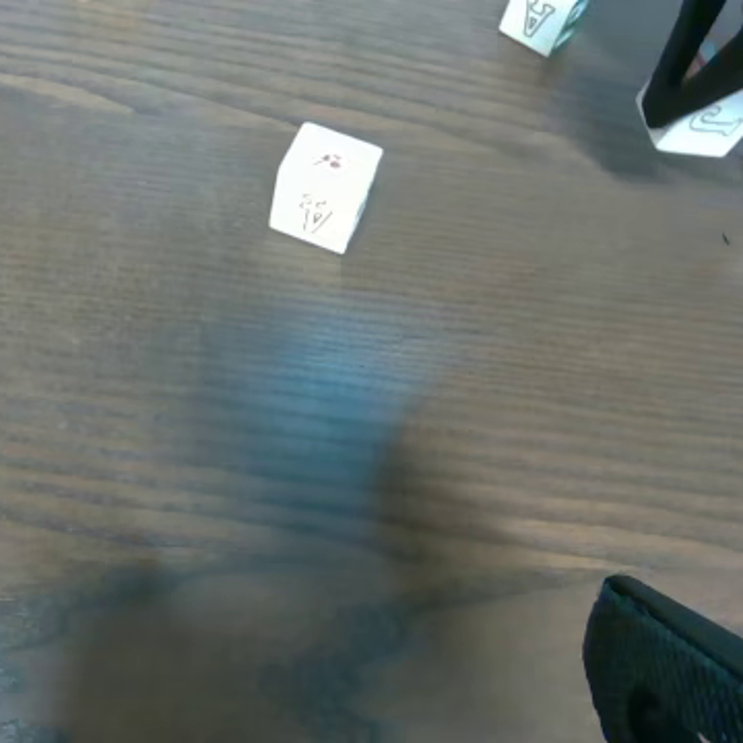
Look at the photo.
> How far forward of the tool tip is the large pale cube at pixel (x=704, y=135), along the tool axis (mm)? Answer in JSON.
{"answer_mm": 189}
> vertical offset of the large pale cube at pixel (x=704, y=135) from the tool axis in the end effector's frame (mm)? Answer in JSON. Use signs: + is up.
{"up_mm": 43}
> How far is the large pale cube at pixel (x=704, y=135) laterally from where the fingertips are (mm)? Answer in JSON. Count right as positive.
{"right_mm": 159}
